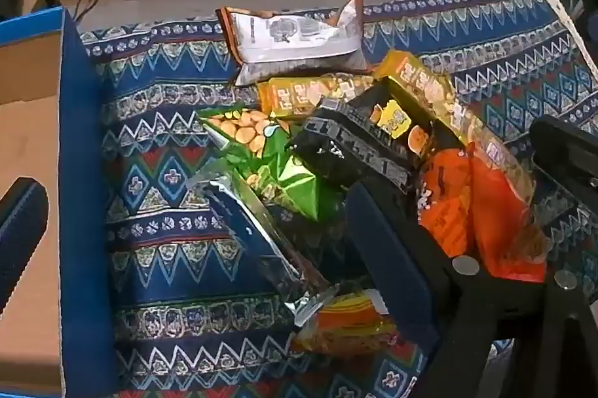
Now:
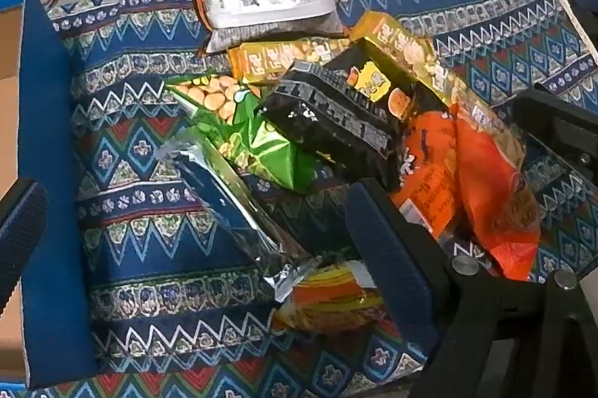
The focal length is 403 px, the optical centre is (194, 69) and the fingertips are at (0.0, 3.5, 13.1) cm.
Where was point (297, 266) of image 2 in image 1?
[316, 293]
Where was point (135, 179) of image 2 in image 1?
[164, 206]
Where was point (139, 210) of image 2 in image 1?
[167, 236]
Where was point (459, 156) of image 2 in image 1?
[473, 192]
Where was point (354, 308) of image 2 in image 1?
[371, 334]
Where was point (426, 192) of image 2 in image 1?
[442, 227]
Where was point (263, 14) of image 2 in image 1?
[293, 51]
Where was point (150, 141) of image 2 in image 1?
[180, 169]
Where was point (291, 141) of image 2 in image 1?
[317, 176]
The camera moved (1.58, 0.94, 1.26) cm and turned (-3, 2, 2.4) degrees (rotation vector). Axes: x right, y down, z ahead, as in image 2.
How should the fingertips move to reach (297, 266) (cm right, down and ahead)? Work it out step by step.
Match in image 1: (316, 293)
Lens distortion: too large to triangulate
Depth by eye ~ 25.5 cm
Right of the camera ~ 7.3 cm
Down from the camera ~ 14.0 cm
Offset = (right, down, depth) - fingertips = (7.3, 14.0, 25.5) - (0.0, 3.5, 13.1) = (7.3, 10.5, 12.4) cm
Between the fingers? no
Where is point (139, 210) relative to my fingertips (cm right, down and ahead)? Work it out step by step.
Match in image 1: (167, 236)
Lens distortion: too large to triangulate
Depth by eye ~ 29.1 cm
Right of the camera ~ -4.2 cm
Down from the camera ~ 10.7 cm
Offset = (right, down, depth) - fingertips = (-4.2, 10.7, 29.1) - (0.0, 3.5, 13.1) = (-4.2, 7.2, 16.0) cm
Between the fingers? no
